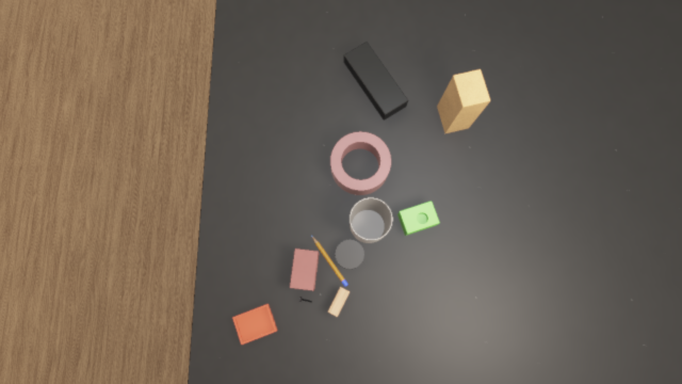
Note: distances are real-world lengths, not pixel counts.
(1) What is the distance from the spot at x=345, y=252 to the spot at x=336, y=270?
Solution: 4.0 cm
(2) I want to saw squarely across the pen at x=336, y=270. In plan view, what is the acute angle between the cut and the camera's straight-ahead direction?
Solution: 55 degrees
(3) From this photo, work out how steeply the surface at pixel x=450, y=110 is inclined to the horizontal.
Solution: 90 degrees
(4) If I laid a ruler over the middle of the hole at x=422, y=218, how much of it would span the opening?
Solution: 2.2 cm
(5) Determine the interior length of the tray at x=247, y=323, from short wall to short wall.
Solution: 6.2 cm
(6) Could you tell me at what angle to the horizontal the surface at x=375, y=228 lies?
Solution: 0 degrees
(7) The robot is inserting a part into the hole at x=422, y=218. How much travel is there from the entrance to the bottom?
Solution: 1.3 cm
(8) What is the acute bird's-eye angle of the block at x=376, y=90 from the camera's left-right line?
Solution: 57 degrees
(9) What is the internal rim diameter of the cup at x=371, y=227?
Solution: 7.3 cm
